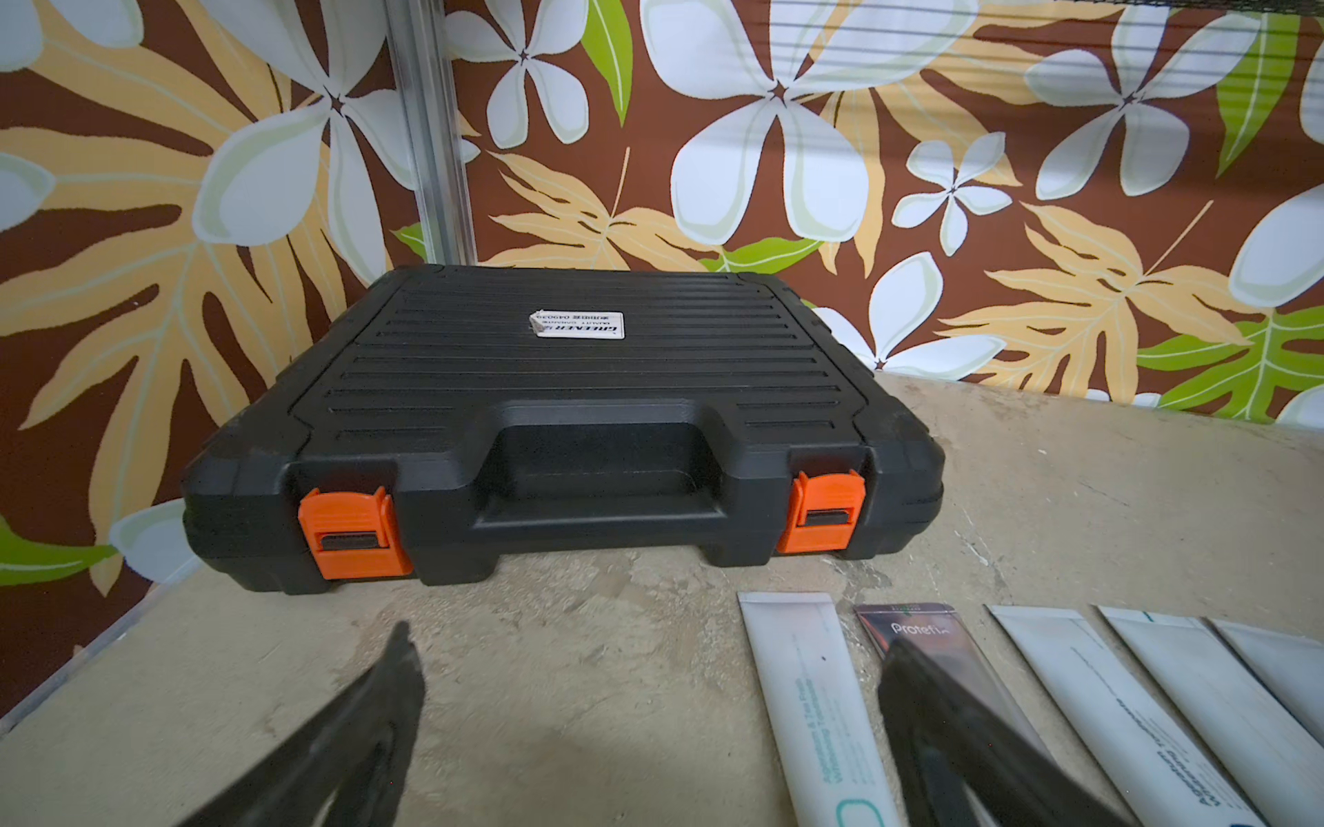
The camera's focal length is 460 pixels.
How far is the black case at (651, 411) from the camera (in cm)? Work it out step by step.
Real span ~ 34.1 cm
Opposite edges: (211, 439), (891, 397)
Span in the image = sqrt((891 - 211)**2 + (439 - 397)**2) = 681 px
Distance = focal length * real span / span in the image = 460 * 34.1 / 681 = 23.0 cm
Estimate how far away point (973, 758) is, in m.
0.07
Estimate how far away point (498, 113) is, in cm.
44.7
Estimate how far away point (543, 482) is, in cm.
24.6
